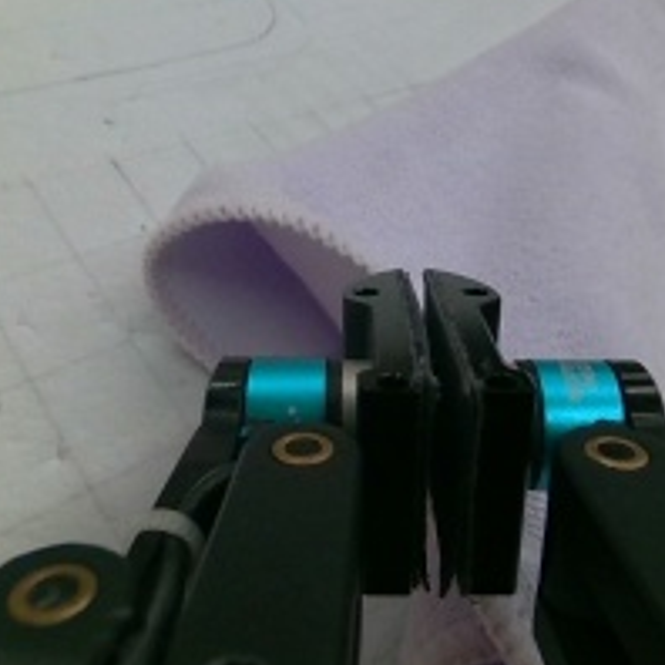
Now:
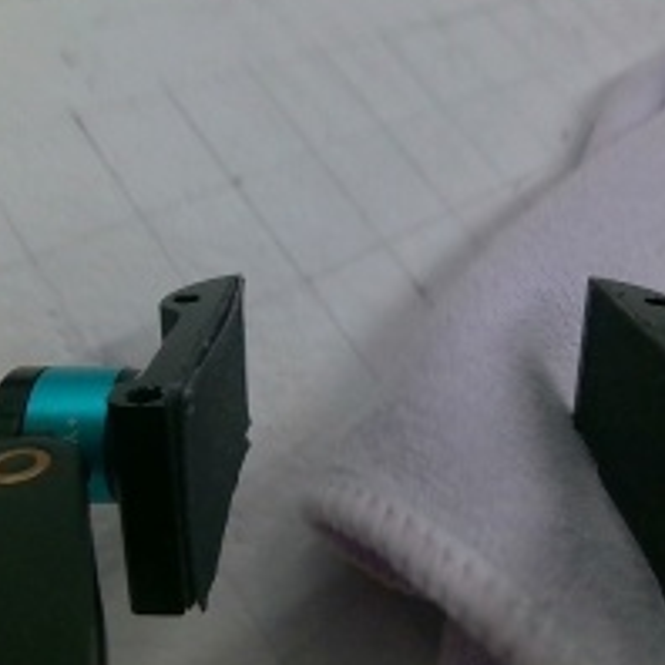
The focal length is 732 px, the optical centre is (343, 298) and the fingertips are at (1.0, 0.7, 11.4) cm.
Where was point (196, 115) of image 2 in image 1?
[208, 159]
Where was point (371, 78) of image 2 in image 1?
[353, 128]
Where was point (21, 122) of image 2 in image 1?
[72, 166]
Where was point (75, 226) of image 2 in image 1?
[110, 235]
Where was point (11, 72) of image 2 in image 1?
[66, 133]
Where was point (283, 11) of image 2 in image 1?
[281, 84]
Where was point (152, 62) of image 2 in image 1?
[174, 123]
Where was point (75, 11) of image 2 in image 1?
[115, 91]
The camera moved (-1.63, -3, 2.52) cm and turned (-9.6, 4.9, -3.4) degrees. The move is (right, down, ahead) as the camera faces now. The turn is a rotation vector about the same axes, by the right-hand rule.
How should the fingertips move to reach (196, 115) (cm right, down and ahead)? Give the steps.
Same point in image 1: (208, 159)
Lens distortion: small
Corrected for the turn = (208, 159) rotated by (9.6, -4.9, 3.4) degrees = (147, 12)
Parallax in y = 12 - 115 = -103 px
Pixels from centre = 12 - 298 = -286 px
Depth = (focal length * move down - pixels from centre * move ahead) / parallax = (732 * (-3) - (-286) * 2.52) / (-103) = (-2196 - (-720.72)) / (-103) = -1475.28 / (-103) = 14.3 cm
Right of the camera = (x - centre x) * depth / focal length = (196 - 343) * 14.3 / 732 = -2.9 cm
Down from the camera = (y - centre y) * depth / focal length = (115 - 298) * 14.3 / 732 = -3.6 cm
Offset = (right, down, depth) - fingertips = (-2.9, -3.6, 14.3) - (1.0, 0.7, 11.4) = (-3.9, -4.3, 2.9) cm
Between the fingers? no
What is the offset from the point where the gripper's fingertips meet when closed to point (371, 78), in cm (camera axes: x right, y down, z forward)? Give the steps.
Same point in image 1: (353, 128)
Lens distortion: small
Corrected for the turn = (353, 128) rotated by (9.6, -4.9, 3.4) degrees = (303, -9)
Parallax in y = -9 - 78 = -87 px
Pixels from centre = -9 - 298 = -307 px
Depth = (focal length * move down - pixels from centre * move ahead) / parallax = (732 * (-3) - (-307) * 2.52) / (-87) = (-2196 - (-773.64)) / (-87) = -1422.36 / (-87) = 16.3 cm
Right of the camera = (x - centre x) * depth / focal length = (371 - 343) * 16.3 / 732 = 0.6 cm
Down from the camera = (y - centre y) * depth / focal length = (78 - 298) * 16.3 / 732 = -4.9 cm
Offset = (right, down, depth) - fingertips = (0.6, -4.9, 16.3) - (1.0, 0.7, 11.4) = (-0.4, -5.6, 4.9) cm
Between the fingers? no
